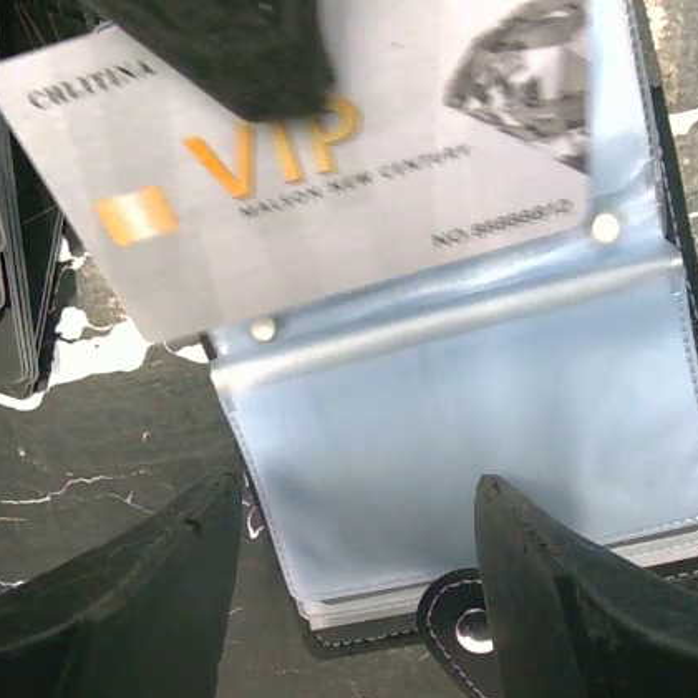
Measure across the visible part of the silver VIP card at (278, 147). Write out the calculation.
True size ≈ 8.4 cm
Endpoints: (61, 202), (587, 70)
Size in the image = √((587 - 61)² + (202 - 70)²) = 542 px
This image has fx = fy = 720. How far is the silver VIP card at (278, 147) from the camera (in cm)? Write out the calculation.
Depth = focal length · true size / size in the image = 720 · 8.4 / 542 = 11.2 cm
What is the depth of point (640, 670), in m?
0.060
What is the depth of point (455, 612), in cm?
16.1
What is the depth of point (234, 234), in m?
0.121
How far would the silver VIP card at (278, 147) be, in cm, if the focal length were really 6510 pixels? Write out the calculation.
Depth = focal length · true size / size in the image = 6510 · 8.4 / 542 = 100.9 cm
